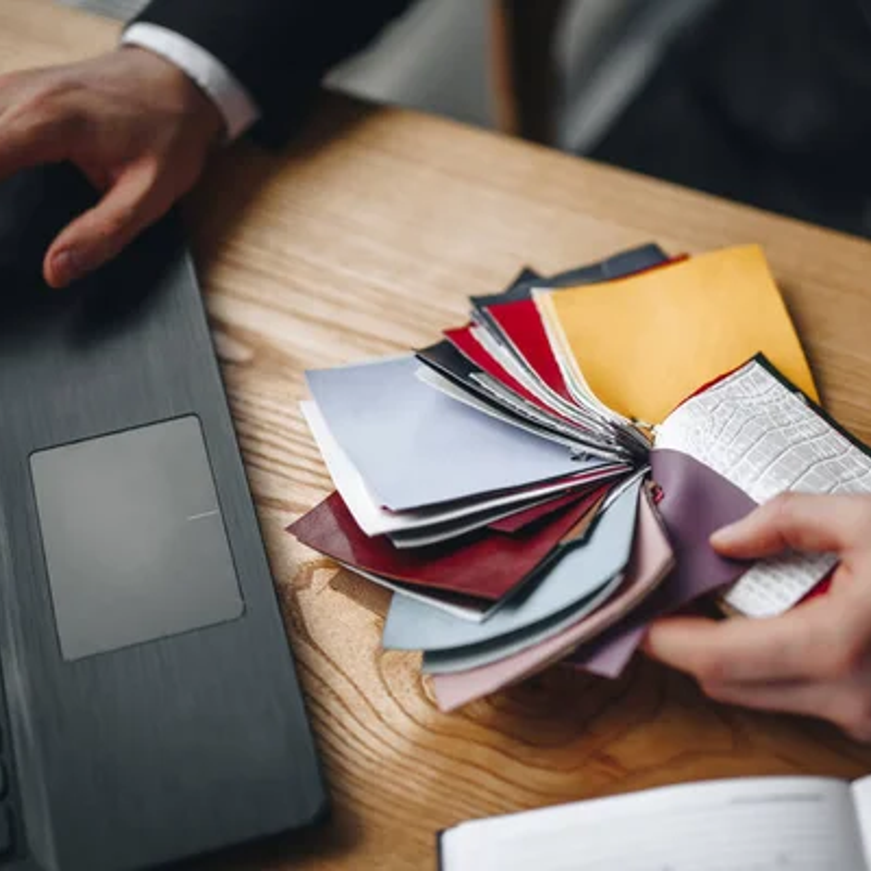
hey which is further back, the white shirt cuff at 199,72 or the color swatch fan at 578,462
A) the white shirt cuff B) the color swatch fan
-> A) the white shirt cuff
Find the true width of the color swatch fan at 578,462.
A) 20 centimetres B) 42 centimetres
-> A) 20 centimetres
